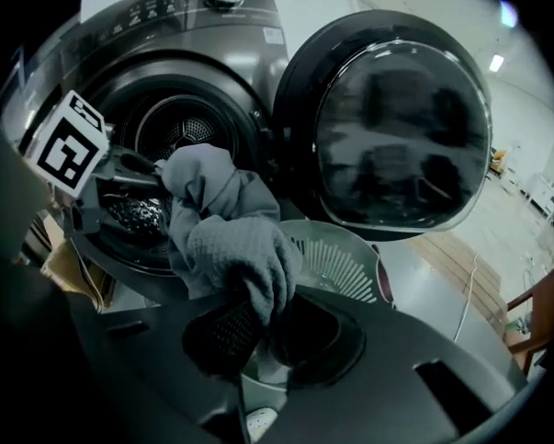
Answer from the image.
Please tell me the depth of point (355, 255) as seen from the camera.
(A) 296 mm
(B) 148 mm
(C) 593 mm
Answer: (A)
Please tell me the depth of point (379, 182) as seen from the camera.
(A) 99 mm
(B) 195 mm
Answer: (B)
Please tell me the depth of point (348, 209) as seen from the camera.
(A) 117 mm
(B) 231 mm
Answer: (B)
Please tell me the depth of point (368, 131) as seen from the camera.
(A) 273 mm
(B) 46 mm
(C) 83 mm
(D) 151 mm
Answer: (D)
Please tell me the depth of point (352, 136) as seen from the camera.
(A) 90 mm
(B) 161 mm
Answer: (B)
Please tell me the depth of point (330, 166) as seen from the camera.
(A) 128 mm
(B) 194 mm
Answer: (B)
